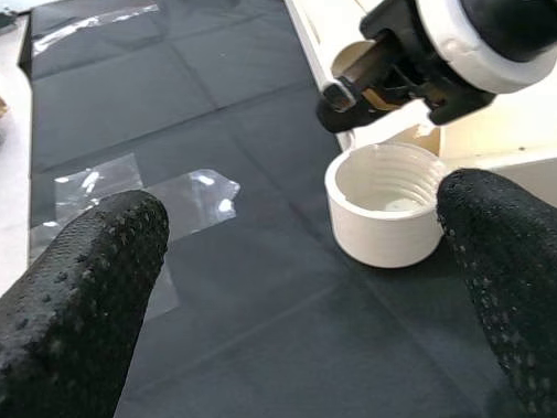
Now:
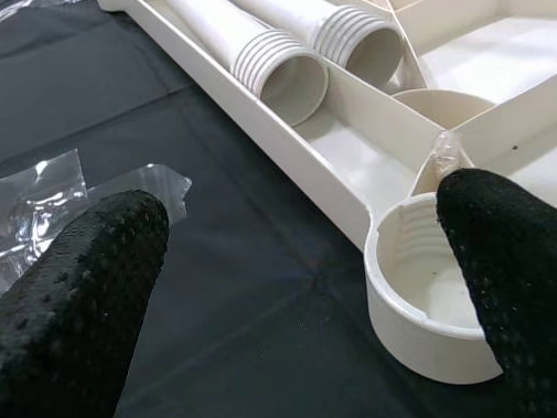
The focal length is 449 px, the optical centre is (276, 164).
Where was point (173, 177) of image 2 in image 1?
[222, 181]
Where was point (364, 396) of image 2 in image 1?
[396, 370]
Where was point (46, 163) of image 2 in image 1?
[106, 165]
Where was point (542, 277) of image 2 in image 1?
on the gripper
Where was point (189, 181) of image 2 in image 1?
[237, 185]
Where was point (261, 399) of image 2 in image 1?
[306, 368]
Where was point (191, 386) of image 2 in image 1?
[243, 355]
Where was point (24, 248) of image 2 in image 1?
hidden
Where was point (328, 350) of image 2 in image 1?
[364, 331]
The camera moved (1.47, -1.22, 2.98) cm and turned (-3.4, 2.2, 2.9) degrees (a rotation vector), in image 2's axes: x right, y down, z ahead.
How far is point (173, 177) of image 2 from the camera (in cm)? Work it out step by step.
Match in image 1: (222, 181)
Lens distortion: small
Without the rotation = (222, 181) rotated by (3.4, -2.2, -2.9) degrees = (205, 158)
Shift in x = 205 - 173 = 32 px
Pixels from centre = 205 - 276 = -71 px
Depth = (focal length · move right - pixels from centre · move ahead) / shift = (449 · 1.47 - (-71) · 2.98) / 32 = (660.03 - (-211.58)) / 32 = 871.61 / 32 = 27.2 cm
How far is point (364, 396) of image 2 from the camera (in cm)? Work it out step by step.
Match in image 1: (396, 370)
Lens distortion: small
Without the rotation = (396, 370) rotated by (3.4, -2.2, -2.9) degrees = (384, 331)
Shift in y = 331 - 396 = -65 px
Pixels from centre = 331 - 164 = 167 px
Depth = (focal length · move down - pixels from centre · move ahead) / shift = (449 · (-1.22) - 167 · 2.98) / (-65) = (-547.78 - 497.66) / (-65) = -1045.44 / (-65) = 16.1 cm
